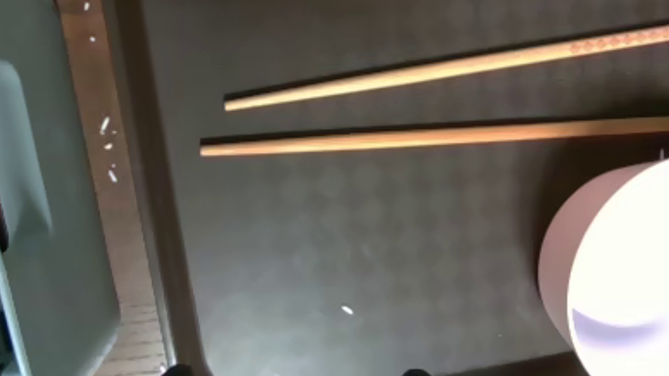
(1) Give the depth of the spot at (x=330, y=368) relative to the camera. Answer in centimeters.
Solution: 28.1
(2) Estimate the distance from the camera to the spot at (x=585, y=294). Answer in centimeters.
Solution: 30.0
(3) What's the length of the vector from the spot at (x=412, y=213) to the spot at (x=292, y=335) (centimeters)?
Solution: 8.5
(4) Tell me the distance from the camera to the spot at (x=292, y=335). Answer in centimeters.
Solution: 27.5
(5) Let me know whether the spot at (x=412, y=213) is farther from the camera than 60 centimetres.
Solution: No
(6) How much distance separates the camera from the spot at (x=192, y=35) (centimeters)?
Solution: 24.8
